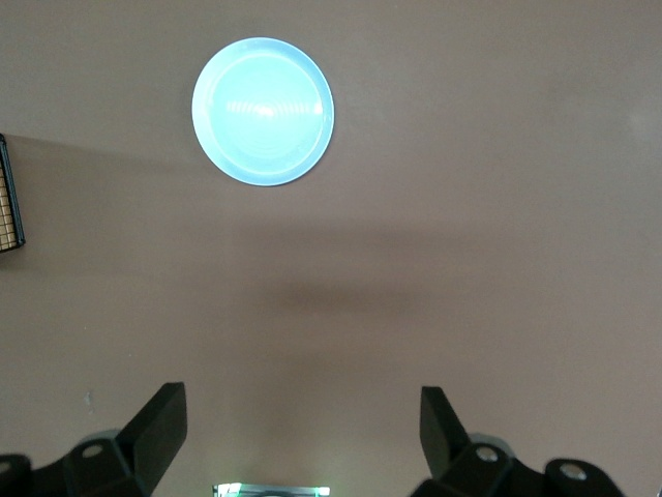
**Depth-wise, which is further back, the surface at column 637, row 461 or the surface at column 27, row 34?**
The surface at column 637, row 461.

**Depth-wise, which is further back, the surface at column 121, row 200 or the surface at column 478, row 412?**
The surface at column 478, row 412.

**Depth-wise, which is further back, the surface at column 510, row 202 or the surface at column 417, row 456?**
The surface at column 417, row 456.

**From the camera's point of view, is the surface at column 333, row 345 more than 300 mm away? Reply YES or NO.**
YES.

